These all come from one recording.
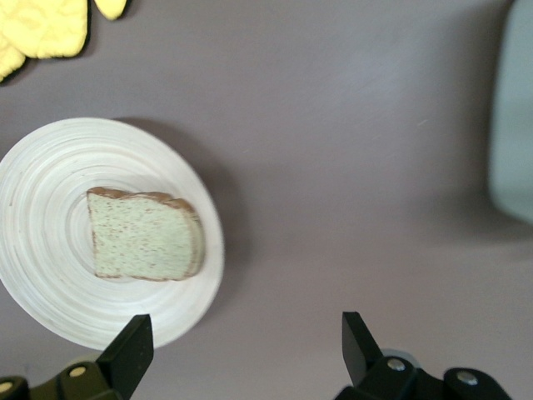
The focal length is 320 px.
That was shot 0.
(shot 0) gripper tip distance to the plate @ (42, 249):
382 mm
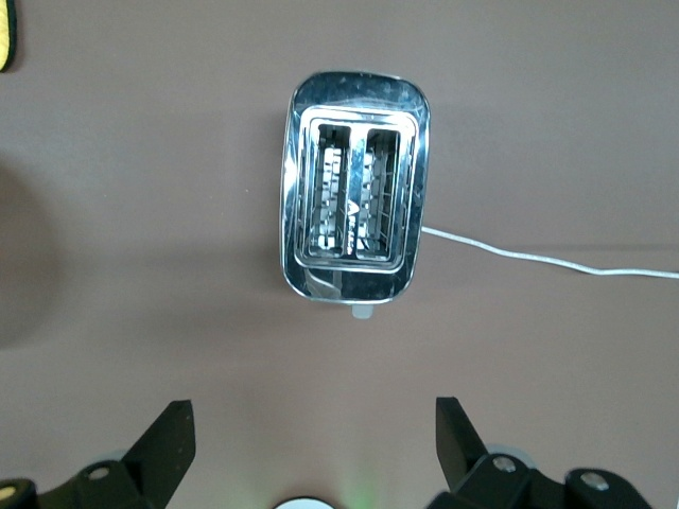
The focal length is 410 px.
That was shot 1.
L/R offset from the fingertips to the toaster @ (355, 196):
right 28 mm
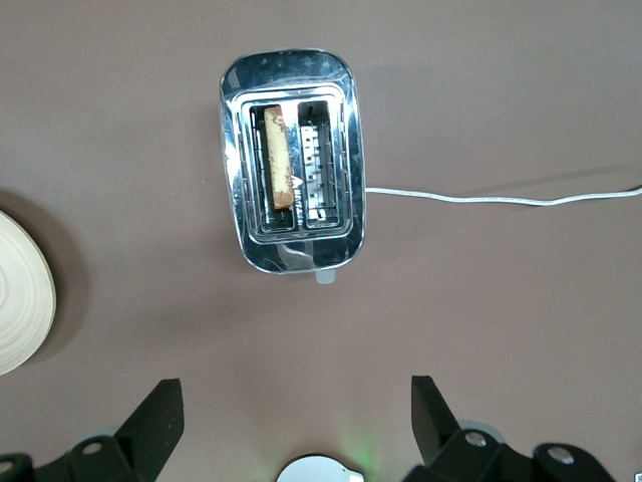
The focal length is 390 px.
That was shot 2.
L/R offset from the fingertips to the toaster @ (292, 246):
left 23 mm
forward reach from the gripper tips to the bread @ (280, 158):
283 mm
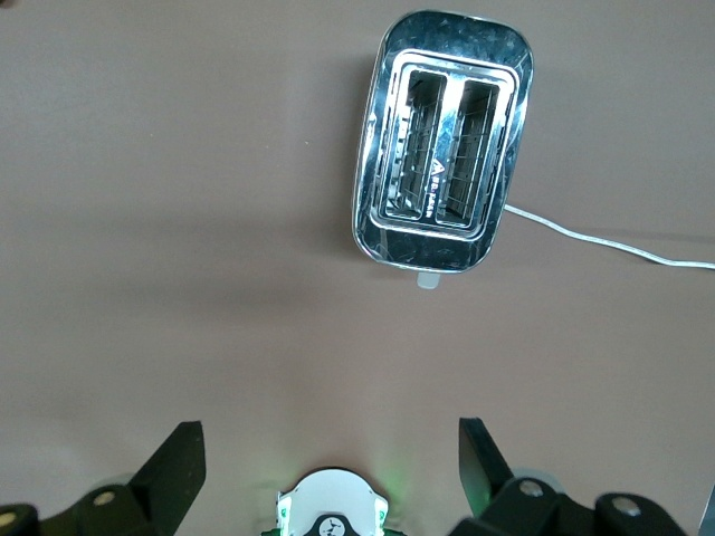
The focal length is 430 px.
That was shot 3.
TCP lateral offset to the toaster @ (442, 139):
right 92 mm
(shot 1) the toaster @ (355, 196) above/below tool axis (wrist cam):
up 91 mm
